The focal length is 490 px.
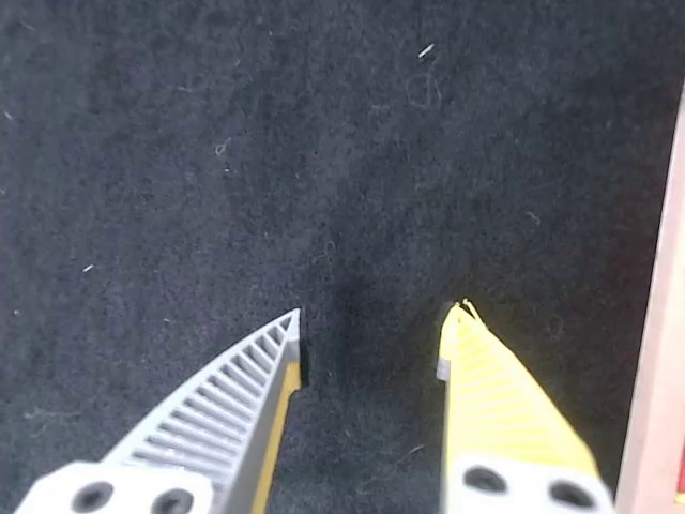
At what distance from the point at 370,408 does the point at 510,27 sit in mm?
112

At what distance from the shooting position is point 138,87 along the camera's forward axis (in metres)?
0.146

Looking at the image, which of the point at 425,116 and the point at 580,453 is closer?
the point at 580,453

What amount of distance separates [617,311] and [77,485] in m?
0.130

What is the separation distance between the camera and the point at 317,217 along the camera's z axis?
0.140m

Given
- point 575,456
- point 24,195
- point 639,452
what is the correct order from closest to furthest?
1. point 575,456
2. point 639,452
3. point 24,195

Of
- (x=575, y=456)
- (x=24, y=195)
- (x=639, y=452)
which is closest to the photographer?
(x=575, y=456)

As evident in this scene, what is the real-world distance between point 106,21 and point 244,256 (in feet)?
0.268

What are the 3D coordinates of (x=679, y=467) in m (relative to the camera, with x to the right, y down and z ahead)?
(0.091, 0.057, 0.126)

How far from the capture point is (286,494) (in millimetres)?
144

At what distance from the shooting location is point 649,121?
0.423 feet

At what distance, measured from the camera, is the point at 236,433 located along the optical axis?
8.6 cm

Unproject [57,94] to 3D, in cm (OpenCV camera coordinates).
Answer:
(-8.4, -4.8, 14.9)

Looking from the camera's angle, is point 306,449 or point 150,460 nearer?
point 150,460

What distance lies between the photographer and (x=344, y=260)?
0.458ft

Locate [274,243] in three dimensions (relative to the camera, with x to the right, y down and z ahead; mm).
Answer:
(-16, -2, 142)

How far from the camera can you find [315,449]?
5.62 inches

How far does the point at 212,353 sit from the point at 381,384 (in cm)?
5.1

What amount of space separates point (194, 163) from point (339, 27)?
0.188 feet

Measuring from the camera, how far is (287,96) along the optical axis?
140 mm

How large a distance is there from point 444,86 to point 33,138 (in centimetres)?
12.5

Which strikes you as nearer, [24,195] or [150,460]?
[150,460]

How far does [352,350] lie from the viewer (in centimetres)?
14.0
